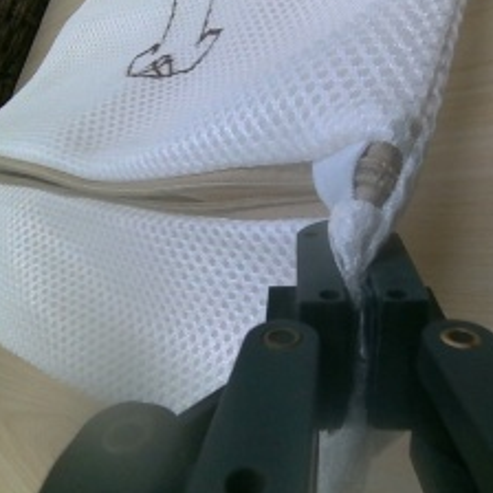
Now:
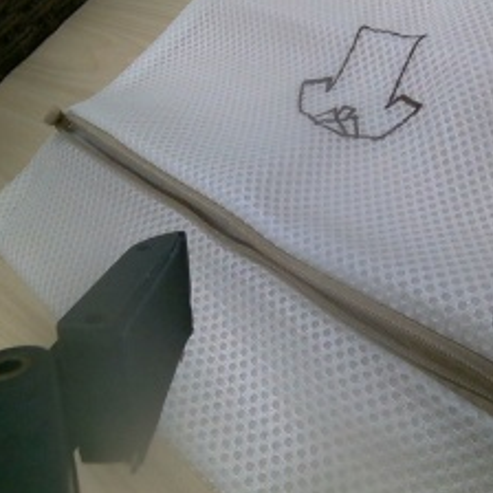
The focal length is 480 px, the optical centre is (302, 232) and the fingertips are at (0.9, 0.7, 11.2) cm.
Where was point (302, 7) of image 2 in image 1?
[133, 1]
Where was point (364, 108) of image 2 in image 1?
[178, 52]
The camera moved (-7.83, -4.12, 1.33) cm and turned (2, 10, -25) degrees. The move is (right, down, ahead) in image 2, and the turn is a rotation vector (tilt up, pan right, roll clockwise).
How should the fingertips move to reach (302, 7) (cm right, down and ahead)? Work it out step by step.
Same point in image 1: (133, 1)
Lens distortion: small
With the camera's turn undone = (133, 1) rotated by (-2, -10, 25) degrees = (158, -62)
Shift in x = 158 − 302 = -144 px
Pixels from centre = 158 − 302 = -144 px
Depth = (focal length × move right − pixels from centre × move ahead) ÷ shift = (480 × (-7.83) − (-144) × 1.33) ÷ (-144) = (-3758.4 − (-191.52)) ÷ (-144) = -3566.88 ÷ (-144) = 24.8 cm
Right of the camera = (x − centre x) × depth ÷ focal length = (302 − 302) × 24.8 ÷ 480 = 0.0 cm
Down from the camera = (y − centre y) × depth ÷ focal length = (7 − 232) × 24.8 ÷ 480 = -11.6 cm
From the fingertips = (right, down, depth) − fingertips = (0.0, -11.6, 24.8) − (0.9, 0.7, 11.2) = (-0.9, -12.3, 13.6) cm
Is that point where the fingertips would close? no
